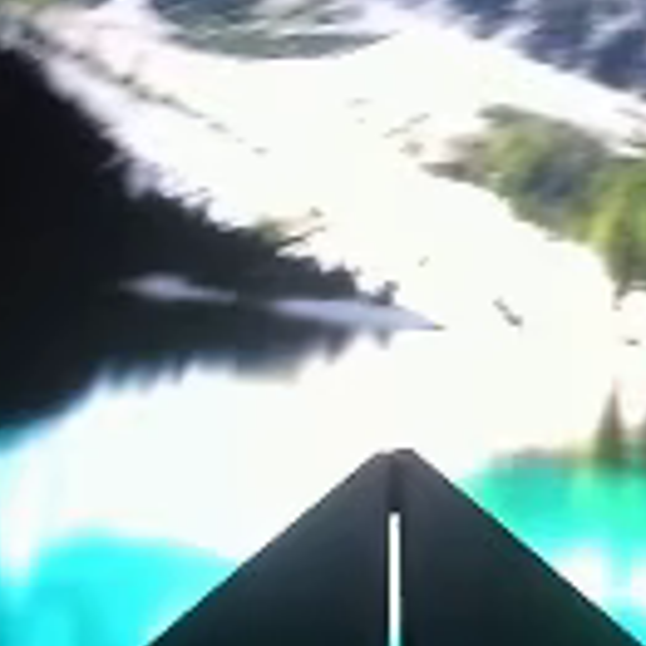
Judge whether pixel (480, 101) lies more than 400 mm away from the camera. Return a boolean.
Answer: true
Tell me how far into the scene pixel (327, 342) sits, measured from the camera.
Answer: 583 mm
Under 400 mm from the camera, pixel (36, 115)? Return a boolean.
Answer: false
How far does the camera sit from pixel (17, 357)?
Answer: 587 mm
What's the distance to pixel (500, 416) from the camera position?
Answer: 567 mm
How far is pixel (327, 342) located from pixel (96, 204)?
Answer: 138 mm
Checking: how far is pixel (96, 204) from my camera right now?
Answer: 604 mm
